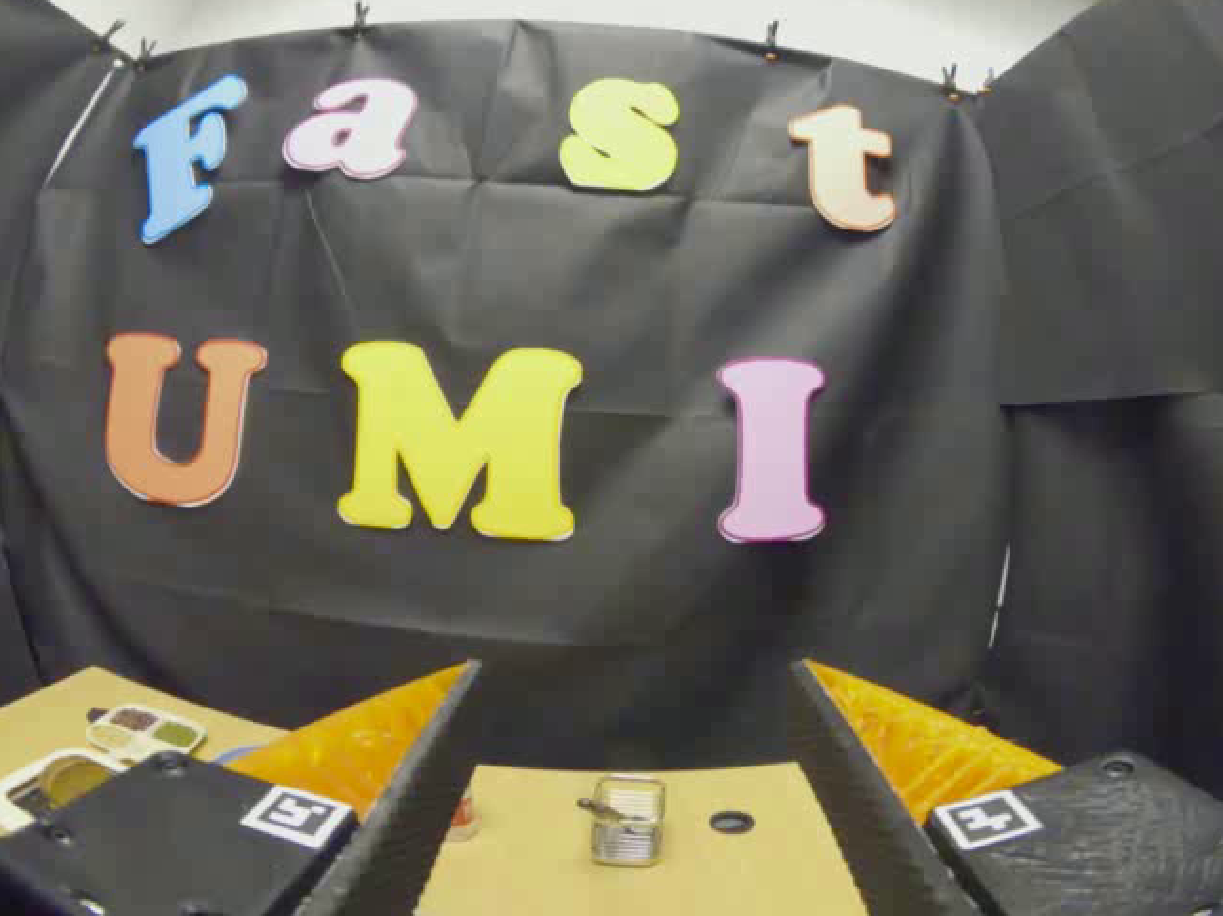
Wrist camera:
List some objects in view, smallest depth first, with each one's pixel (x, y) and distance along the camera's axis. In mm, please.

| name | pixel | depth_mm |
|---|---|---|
| metal padlock | [627, 810] | 510 |
| orange letter U | [140, 362] | 778 |
| blue letter F | [193, 134] | 822 |
| yellow letter M | [509, 433] | 879 |
| pink letter I | [772, 397] | 915 |

